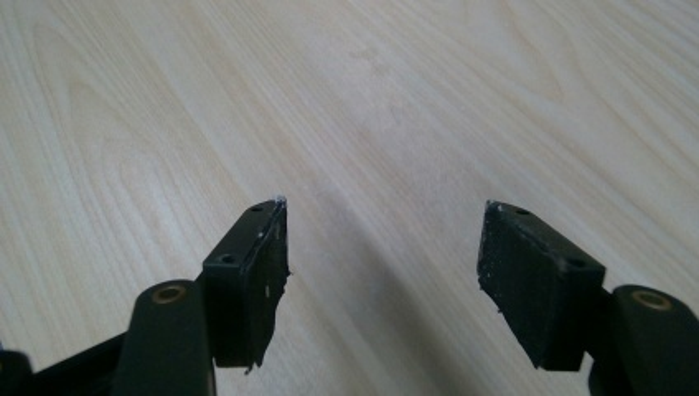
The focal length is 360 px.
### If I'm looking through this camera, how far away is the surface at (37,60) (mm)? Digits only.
174

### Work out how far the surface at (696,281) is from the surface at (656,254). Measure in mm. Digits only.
15

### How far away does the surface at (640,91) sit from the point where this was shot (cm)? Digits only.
15.1

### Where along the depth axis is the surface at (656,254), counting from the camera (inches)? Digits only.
5.2

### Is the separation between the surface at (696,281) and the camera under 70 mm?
No

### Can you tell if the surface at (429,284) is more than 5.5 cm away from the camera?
Yes

